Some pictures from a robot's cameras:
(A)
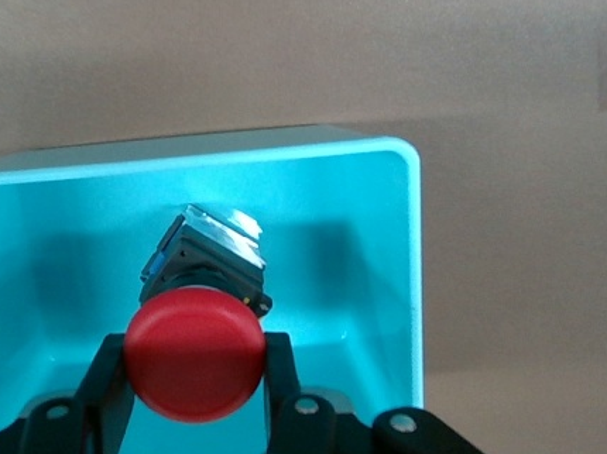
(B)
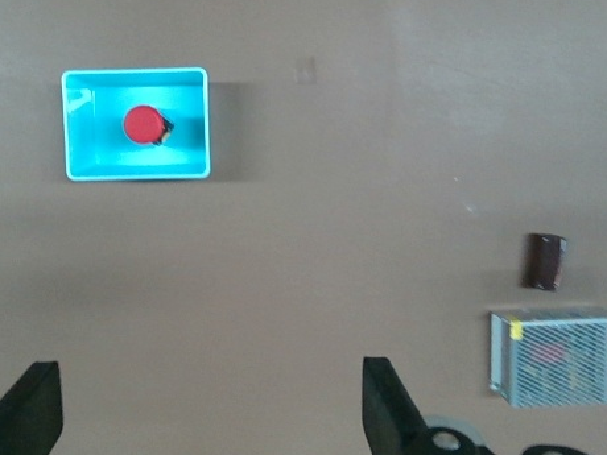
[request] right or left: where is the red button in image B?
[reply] left
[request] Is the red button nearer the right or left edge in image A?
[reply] left
